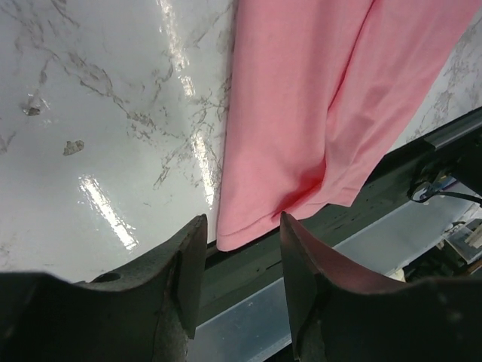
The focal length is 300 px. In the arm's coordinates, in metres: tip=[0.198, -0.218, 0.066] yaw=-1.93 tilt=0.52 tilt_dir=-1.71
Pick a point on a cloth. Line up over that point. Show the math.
Cloth: pixel (334, 75)
Going straight down, the gripper lands at: (195, 153)
Error right in the image ~ 0.099 m
Error up in the image ~ 0.031 m
Image right, in the arm's axes = (cos(yaw), sin(yaw)) = (cos(-1.93), sin(-1.93)) = (-0.352, -0.936)
Image up, in the arm's axes = (-sin(yaw), cos(yaw)) = (0.936, -0.352)
Move = error right * image right + error up * image up = 0.099 * (-0.352, -0.936) + 0.031 * (0.936, -0.352) = (-0.006, -0.104) m
New position = tip + move = (0.198, -0.218) + (-0.006, -0.104) = (0.192, -0.322) m
Length of the move = sqrt((-0.006)**2 + (-0.104)**2) = 0.104 m
Lined up to begin with (within 0.02 m)? 0.104 >= 0.02, so no
